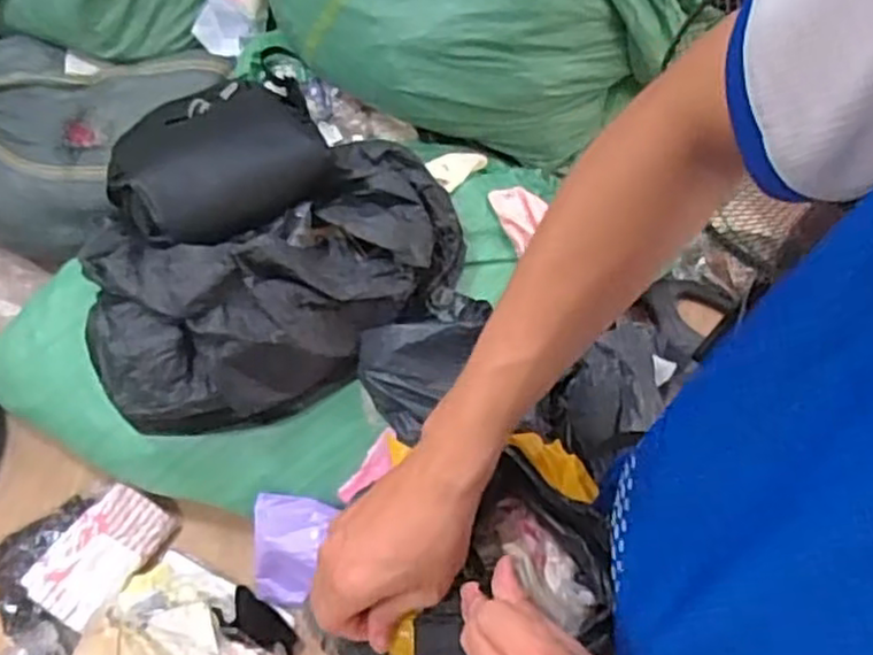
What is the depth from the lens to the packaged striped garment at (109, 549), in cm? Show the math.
Opposite edges: (150, 499), (44, 610)
Physical size across the line of sight ≈ 25.4 cm
Size in the image = sqrt((150 - 44)^2 + (610 - 499)^2) = 153 px
Focal length ≈ 790 px
Distance = focal length * physical size / size in the image = 790 * 25.4 / 153 = 131.2 cm
